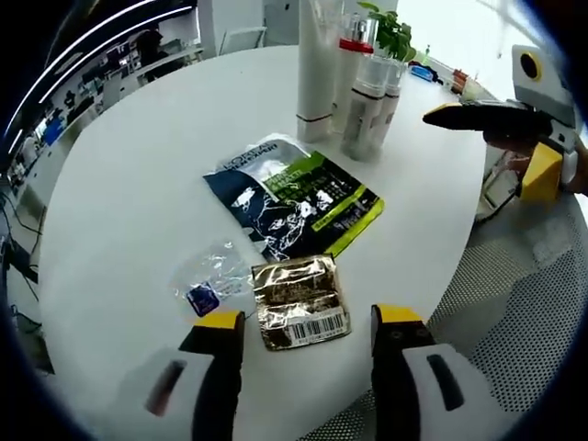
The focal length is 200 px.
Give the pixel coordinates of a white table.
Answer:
[119,175]

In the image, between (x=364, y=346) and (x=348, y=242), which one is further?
(x=348, y=242)

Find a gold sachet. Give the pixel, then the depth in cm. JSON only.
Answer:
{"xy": [300, 301], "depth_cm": 13.0}

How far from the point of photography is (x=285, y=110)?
275mm

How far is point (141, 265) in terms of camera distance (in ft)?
0.445

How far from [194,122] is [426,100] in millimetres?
635

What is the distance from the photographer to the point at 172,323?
113 millimetres

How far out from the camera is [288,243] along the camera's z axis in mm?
154

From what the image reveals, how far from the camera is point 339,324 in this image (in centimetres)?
12.2

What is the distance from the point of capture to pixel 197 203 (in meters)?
0.174

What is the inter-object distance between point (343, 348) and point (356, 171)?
0.574 ft

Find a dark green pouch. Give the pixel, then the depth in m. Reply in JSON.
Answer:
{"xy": [292, 197], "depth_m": 0.176}

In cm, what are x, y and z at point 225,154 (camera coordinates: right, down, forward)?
(-8.7, -7.8, 21.2)

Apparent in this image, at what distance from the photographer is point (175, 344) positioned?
0.105 metres

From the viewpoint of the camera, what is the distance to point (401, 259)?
15.1 centimetres

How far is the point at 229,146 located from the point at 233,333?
213mm

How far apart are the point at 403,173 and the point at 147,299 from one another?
0.305m

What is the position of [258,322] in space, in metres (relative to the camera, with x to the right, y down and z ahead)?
(-0.028, 0.073, 0.123)

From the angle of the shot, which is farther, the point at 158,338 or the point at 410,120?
the point at 410,120

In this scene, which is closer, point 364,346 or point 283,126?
point 364,346

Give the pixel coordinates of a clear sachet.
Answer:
(210, 277)
